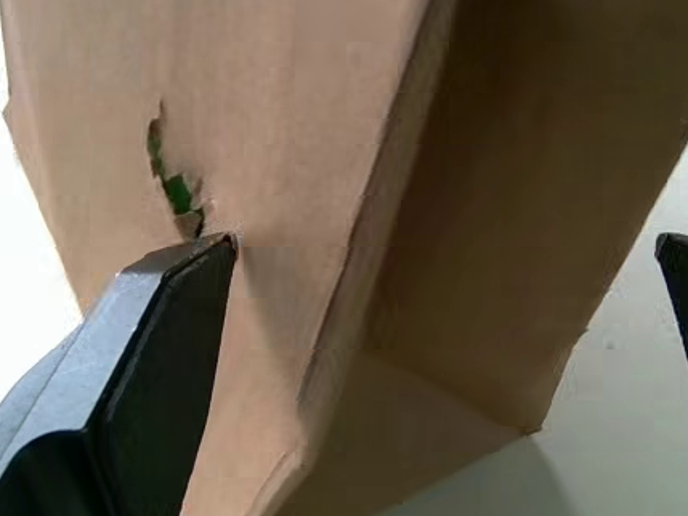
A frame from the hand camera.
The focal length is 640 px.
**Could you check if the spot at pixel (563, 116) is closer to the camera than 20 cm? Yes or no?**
Yes.

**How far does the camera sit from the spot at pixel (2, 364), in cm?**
16.5 cm.

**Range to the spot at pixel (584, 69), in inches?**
3.2 in.

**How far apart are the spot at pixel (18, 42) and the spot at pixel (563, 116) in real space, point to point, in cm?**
17.5 cm.

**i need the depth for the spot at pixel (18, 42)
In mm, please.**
196 mm.

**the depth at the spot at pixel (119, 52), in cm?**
13.5 cm.

